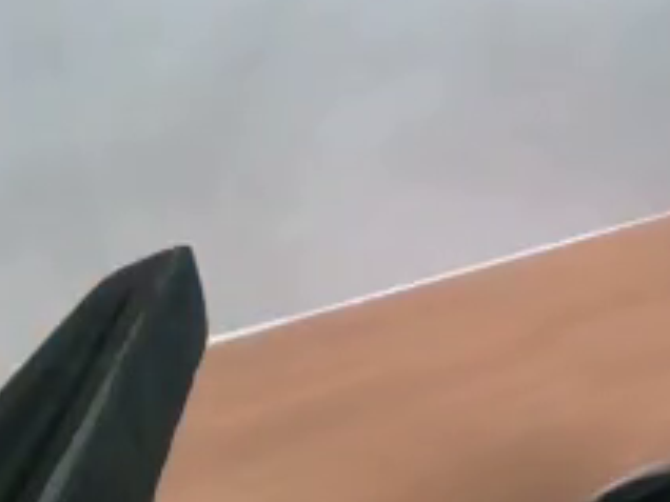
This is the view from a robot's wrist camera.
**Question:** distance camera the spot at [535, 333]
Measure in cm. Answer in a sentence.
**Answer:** The spot at [535, 333] is at a depth of 79.8 centimeters.

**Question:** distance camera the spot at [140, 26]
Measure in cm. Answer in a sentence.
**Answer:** The spot at [140, 26] is at a depth of 67.2 centimeters.

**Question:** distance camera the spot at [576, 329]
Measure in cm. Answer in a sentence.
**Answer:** The spot at [576, 329] is at a depth of 80.1 centimeters.

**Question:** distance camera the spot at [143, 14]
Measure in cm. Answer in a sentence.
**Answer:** The spot at [143, 14] is at a depth of 66.9 centimeters.

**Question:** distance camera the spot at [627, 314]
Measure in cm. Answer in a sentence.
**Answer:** The spot at [627, 314] is at a depth of 81.9 centimeters.

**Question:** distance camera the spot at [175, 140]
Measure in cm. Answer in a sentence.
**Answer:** The spot at [175, 140] is at a depth of 71.6 centimeters.

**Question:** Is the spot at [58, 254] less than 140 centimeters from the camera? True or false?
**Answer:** true

